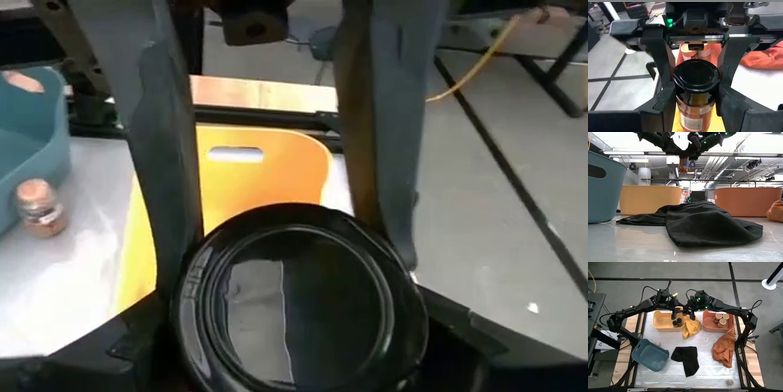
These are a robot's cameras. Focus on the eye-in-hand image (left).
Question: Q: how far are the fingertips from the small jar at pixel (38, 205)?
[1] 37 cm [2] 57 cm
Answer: 1

